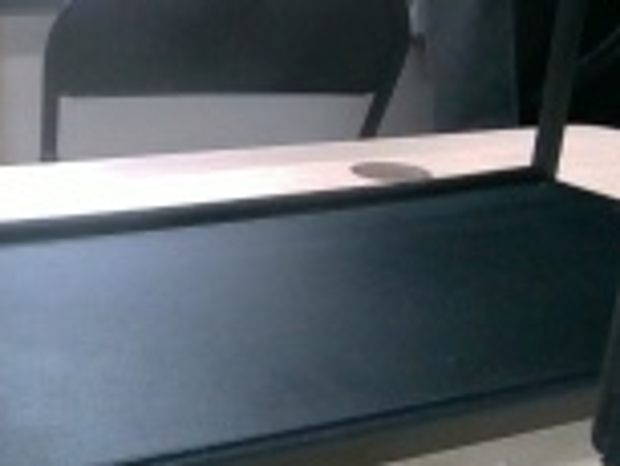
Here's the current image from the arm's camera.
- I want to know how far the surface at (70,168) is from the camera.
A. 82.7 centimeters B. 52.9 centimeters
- B
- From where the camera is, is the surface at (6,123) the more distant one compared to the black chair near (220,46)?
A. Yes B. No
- A
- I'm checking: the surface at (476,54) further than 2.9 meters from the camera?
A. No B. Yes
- A
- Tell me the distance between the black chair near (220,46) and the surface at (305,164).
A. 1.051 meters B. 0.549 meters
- B
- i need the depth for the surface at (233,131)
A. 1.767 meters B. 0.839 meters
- A
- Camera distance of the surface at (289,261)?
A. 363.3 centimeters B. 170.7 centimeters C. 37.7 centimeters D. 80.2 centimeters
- C
